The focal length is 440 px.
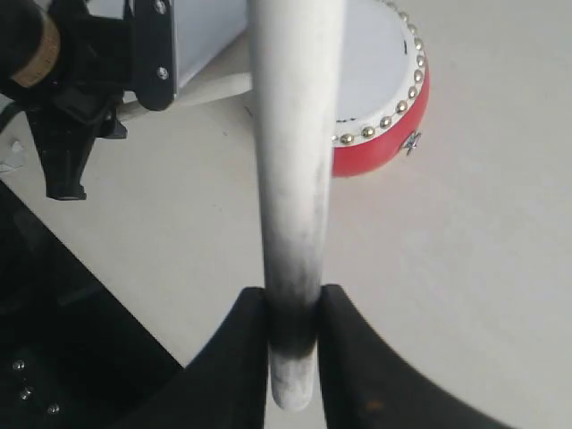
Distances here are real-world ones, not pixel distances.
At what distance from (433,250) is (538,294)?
0.088 meters

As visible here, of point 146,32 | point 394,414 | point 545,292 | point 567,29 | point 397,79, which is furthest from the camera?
point 567,29

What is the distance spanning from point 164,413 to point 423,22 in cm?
44.0

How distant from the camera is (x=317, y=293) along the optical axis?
10.7 cm

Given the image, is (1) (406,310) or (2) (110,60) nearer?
(2) (110,60)

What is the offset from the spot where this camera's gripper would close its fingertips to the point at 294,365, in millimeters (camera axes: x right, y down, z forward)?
(1, 12, 1)

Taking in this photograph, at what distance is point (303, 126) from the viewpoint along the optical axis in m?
0.074

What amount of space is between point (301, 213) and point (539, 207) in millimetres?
360

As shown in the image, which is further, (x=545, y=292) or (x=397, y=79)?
(x=545, y=292)

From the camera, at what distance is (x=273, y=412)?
1.222 ft

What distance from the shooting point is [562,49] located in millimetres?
403

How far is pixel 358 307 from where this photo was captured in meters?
0.382

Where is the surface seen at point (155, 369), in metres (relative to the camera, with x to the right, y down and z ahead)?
(-0.117, 0.156, 0.402)

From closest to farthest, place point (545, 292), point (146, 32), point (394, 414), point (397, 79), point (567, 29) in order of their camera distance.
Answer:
point (394, 414) < point (146, 32) < point (397, 79) < point (545, 292) < point (567, 29)

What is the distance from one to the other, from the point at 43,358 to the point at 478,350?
1.228ft

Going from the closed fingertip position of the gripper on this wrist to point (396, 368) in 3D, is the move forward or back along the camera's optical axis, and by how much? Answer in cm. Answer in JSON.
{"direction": "back", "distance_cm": 4.3}

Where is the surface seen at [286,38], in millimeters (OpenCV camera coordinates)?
(0, -23, 64)

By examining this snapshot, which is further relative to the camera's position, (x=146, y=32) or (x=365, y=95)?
(x=365, y=95)

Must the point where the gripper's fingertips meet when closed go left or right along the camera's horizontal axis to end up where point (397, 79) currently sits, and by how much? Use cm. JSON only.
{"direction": "right", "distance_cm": 7.6}

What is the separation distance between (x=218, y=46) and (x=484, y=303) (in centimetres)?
34.6

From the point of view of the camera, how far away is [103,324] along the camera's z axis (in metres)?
0.419

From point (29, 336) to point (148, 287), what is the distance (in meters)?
0.123

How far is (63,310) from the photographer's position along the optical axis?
1.432ft

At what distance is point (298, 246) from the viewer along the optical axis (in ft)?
0.303

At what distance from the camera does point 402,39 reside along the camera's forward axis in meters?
0.312

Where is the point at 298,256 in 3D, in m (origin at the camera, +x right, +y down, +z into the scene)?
(0.003, 0.013, 0.094)

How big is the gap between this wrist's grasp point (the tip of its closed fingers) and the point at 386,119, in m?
0.218
